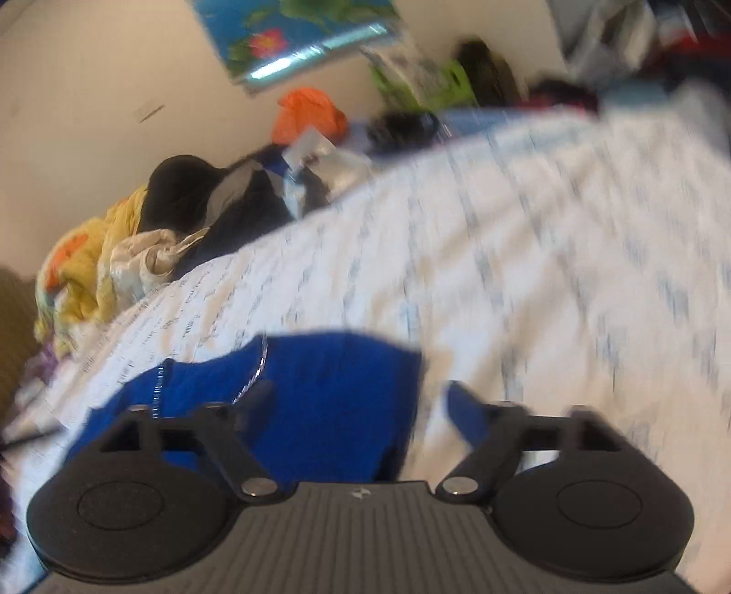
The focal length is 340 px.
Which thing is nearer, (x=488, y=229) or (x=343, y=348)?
(x=343, y=348)

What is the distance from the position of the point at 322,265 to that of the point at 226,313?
0.467 feet

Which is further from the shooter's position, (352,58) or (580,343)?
(352,58)

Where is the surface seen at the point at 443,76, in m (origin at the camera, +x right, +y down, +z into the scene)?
(0.541, -1.521, 1.837)

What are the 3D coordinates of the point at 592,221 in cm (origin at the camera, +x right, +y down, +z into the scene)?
(20.6, -7.6, 24.7)

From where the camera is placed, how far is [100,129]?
142.9 centimetres

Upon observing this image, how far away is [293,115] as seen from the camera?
1216 mm

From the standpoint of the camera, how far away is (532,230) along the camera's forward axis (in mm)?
274

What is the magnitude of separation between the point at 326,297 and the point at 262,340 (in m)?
0.077

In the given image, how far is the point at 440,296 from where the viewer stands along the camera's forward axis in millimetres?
267

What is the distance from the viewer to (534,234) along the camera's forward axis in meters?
0.268

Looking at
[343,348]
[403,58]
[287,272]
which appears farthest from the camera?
[403,58]

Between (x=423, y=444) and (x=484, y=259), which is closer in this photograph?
(x=423, y=444)

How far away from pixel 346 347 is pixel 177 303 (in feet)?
1.377

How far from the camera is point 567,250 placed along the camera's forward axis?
0.776ft

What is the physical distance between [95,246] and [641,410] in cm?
114.4

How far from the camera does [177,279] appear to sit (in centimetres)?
66.4

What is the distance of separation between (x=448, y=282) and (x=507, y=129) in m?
0.347

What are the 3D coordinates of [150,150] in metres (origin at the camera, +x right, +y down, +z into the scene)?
(-1.295, -0.967, 1.646)

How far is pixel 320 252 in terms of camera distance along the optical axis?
42.7cm

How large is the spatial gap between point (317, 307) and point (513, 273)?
7.32 inches

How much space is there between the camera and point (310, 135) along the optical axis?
2.049 ft

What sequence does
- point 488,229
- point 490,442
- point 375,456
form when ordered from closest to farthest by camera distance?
point 490,442 → point 375,456 → point 488,229
